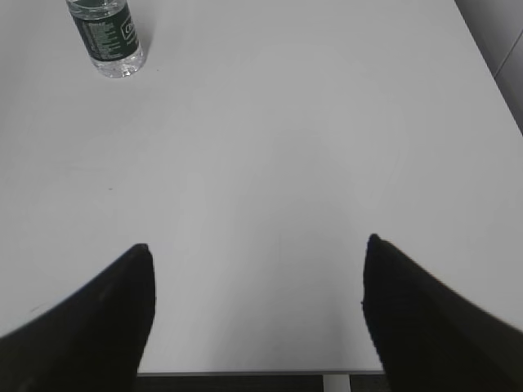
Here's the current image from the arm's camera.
Please tell me how far I should go up or down in the tool frame to center on the bottle near (x=107, y=33). (in inches)

1.5 inches up

Which way is the bottle near (x=107, y=33) from the gripper, left or right?

left

Range to the bottle near (x=107, y=33) (inches)?

17.0 inches

